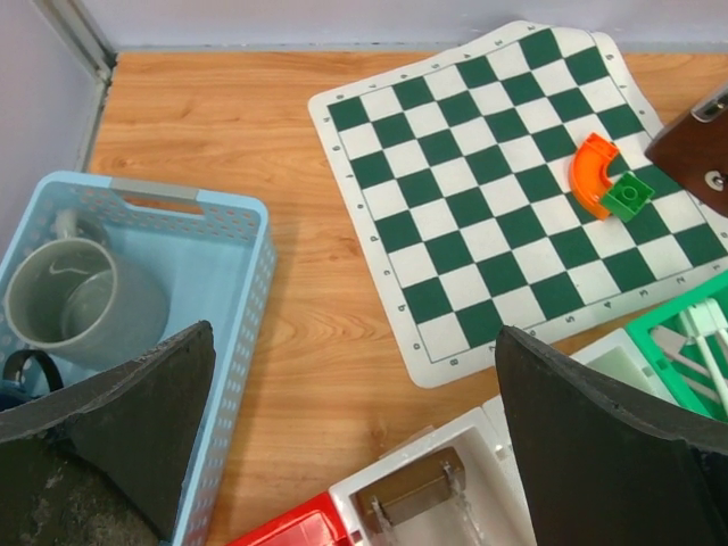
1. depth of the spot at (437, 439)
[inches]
approx. 13.3 inches
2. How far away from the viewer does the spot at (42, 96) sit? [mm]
approx. 520 millimeters
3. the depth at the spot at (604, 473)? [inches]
approx. 3.3 inches
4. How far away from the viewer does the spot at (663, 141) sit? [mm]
approx. 468 millimeters
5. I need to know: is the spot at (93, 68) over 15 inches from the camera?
yes
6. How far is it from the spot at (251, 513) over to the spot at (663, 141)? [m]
approx. 0.501 meters
